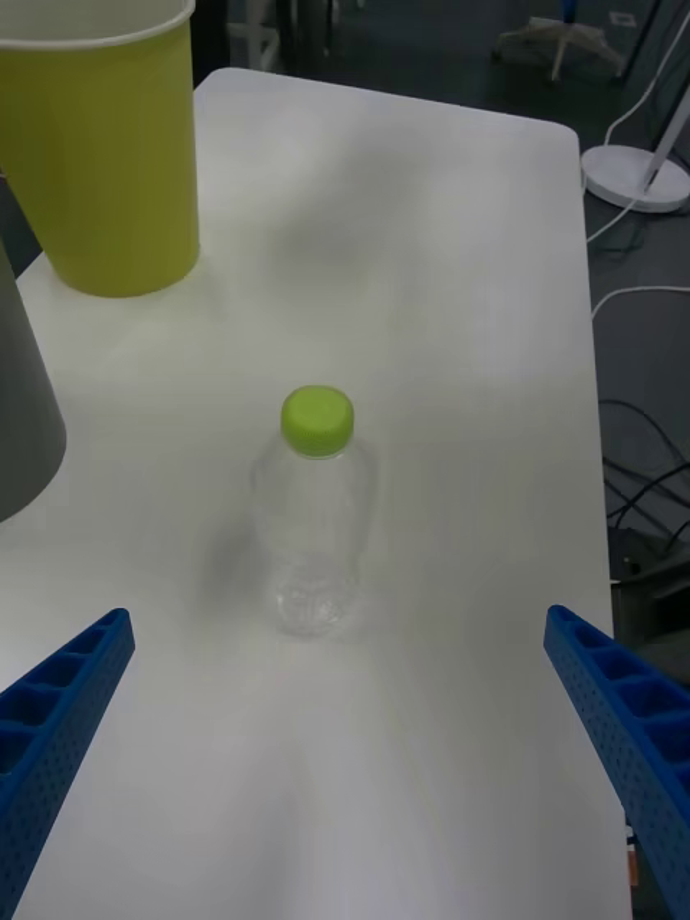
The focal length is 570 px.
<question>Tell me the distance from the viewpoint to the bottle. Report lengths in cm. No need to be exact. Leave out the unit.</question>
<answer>26</answer>
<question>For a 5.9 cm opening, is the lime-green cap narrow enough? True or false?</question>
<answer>True</answer>
